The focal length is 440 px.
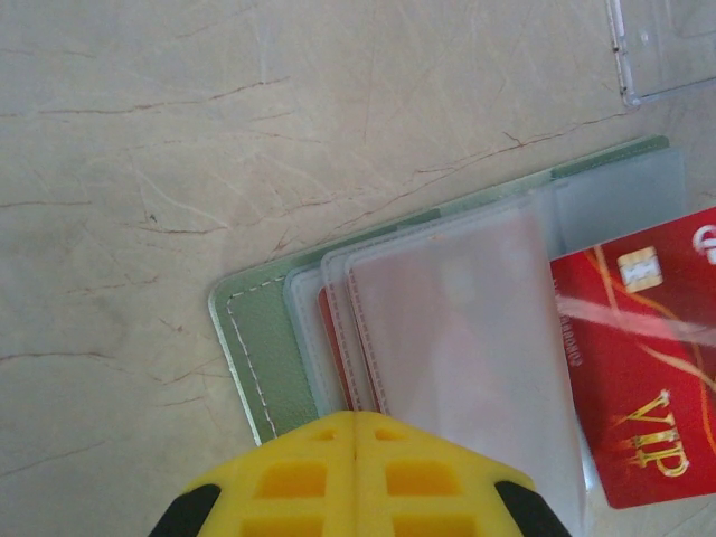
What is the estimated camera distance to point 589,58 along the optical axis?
13.5cm

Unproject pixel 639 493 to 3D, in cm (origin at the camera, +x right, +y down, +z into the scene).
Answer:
(8.5, 6.6, 12.8)

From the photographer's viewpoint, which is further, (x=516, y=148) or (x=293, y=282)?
(x=516, y=148)

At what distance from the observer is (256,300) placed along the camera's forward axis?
0.092 metres

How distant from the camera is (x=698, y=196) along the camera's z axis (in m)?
0.175

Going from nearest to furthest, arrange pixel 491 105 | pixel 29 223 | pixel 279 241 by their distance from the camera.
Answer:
1. pixel 29 223
2. pixel 279 241
3. pixel 491 105

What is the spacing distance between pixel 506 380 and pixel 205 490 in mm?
74

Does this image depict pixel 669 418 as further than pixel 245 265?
Yes

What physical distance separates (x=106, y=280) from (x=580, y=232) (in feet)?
0.409

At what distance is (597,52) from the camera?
137 millimetres

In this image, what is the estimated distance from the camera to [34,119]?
0.234 feet

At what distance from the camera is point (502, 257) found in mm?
105

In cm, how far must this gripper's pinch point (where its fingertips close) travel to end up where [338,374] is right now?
1.3

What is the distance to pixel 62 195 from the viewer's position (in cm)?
7.4

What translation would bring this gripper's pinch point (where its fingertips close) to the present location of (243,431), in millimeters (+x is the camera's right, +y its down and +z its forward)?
(-24, -1, 0)

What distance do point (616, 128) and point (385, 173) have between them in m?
0.094

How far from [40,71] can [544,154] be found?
123 millimetres

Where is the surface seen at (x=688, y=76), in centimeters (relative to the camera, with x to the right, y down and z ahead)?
(12.6, -7.2, 16.3)

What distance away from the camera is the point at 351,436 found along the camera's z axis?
3.03 inches

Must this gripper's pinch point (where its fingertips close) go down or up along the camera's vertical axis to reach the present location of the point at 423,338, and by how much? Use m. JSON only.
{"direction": "up", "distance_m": 0.020}

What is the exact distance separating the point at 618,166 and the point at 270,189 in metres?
0.110

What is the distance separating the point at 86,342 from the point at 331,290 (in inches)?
1.81

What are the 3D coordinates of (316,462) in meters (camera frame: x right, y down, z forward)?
(-0.006, 0.031, 0.070)

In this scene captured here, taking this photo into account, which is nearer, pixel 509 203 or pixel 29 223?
pixel 29 223

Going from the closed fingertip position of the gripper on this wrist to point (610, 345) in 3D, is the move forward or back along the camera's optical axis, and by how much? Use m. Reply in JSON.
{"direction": "forward", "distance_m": 0.027}

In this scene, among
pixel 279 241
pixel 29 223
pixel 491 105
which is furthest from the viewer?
pixel 491 105

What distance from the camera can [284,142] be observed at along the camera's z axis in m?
0.092
